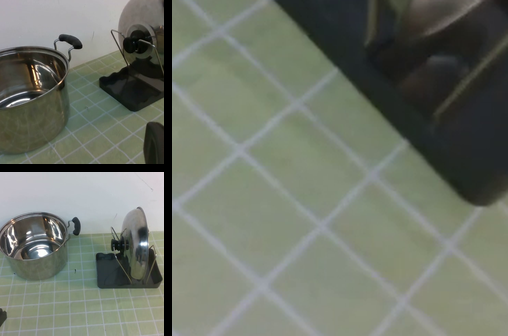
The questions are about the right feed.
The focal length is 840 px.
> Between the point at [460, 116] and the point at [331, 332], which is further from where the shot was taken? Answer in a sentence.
Looking at the point at [331, 332] and the point at [460, 116], the one further back is the point at [460, 116].
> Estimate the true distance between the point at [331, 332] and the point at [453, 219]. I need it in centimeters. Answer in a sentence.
In the real scene, the point at [331, 332] and the point at [453, 219] are separated by 8.4 cm, point to point.
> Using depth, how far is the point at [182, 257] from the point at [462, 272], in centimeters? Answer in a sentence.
The real-world distance between the point at [182, 257] and the point at [462, 272] is approximately 12.4 cm.
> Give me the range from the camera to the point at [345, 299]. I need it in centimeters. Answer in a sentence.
The range from the camera to the point at [345, 299] is 35.3 cm.
